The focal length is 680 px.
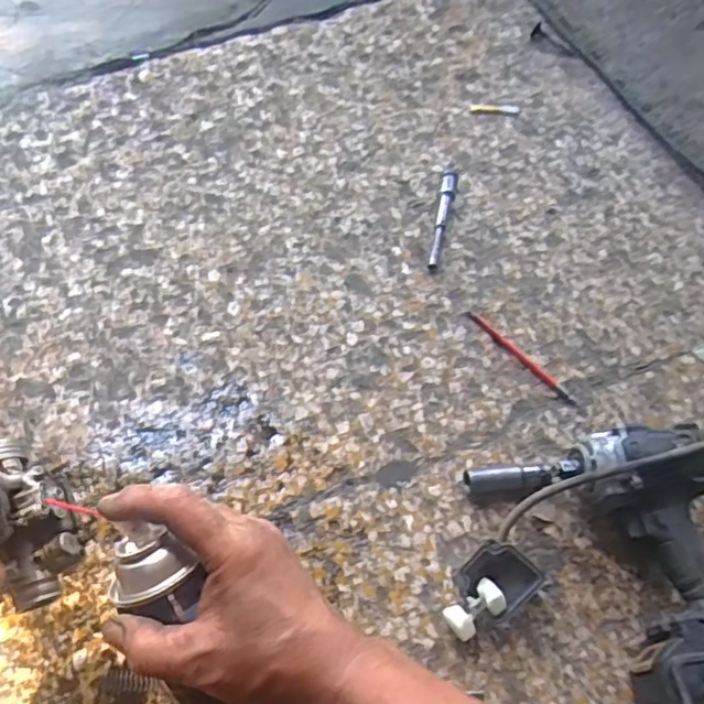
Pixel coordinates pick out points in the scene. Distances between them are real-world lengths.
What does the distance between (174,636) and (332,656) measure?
7.4cm

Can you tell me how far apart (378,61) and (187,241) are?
368 millimetres

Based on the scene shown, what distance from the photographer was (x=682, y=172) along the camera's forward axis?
0.872 metres

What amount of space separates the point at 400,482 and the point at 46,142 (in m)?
0.578

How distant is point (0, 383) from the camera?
653 mm

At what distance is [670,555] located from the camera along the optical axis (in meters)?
0.590

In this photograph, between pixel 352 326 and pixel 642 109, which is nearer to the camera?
pixel 352 326

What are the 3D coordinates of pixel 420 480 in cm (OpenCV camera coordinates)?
(6.4, 12.4, 64.9)

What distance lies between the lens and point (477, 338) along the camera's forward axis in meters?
0.735

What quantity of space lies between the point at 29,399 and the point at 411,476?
38.2 cm

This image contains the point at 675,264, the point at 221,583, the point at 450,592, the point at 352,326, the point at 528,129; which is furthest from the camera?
the point at 528,129

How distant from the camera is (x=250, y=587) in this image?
1.003 feet

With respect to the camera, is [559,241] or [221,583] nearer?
[221,583]

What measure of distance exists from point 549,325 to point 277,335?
290 mm

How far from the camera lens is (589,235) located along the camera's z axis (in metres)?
0.823

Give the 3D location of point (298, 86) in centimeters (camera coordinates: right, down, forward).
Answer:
(-7.1, -33.0, 89.4)

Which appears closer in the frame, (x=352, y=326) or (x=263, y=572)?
(x=263, y=572)

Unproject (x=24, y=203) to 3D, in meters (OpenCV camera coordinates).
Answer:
(-0.371, -0.167, 0.764)

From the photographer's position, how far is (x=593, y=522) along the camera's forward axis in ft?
2.124

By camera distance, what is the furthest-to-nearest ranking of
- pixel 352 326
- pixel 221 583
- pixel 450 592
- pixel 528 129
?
1. pixel 528 129
2. pixel 352 326
3. pixel 450 592
4. pixel 221 583

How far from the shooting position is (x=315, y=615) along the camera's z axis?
31.3cm

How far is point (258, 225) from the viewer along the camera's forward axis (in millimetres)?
783

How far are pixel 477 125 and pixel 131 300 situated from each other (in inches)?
18.81
